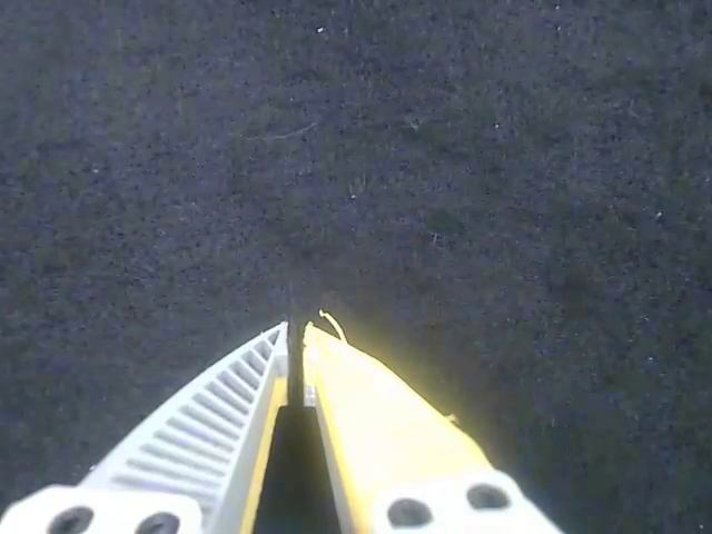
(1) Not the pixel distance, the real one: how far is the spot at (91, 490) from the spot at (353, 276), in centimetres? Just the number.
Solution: 8.7
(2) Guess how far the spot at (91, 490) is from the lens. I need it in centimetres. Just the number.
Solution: 7.5
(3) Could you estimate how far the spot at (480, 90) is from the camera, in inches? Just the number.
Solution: 6.0
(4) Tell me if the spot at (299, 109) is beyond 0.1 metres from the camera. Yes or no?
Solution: Yes.
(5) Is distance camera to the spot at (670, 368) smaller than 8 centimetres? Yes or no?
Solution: No.
